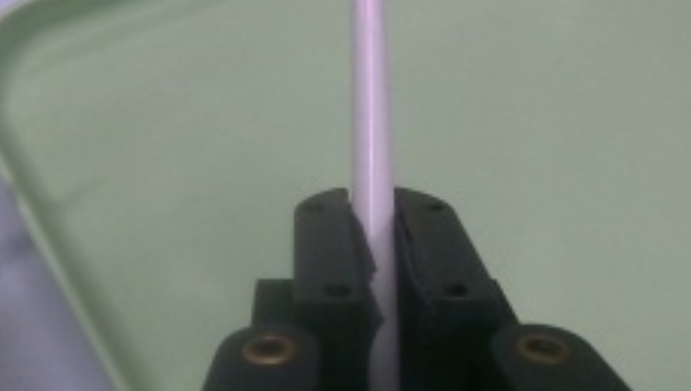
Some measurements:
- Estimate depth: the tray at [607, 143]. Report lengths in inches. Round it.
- 8 in.
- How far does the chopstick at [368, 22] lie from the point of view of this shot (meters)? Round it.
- 0.13 m.
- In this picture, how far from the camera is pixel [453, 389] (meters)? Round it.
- 0.08 m.
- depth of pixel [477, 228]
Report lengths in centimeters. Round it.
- 19 cm.
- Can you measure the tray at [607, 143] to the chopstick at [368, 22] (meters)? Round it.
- 0.11 m.
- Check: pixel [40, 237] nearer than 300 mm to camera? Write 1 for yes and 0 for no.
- 1
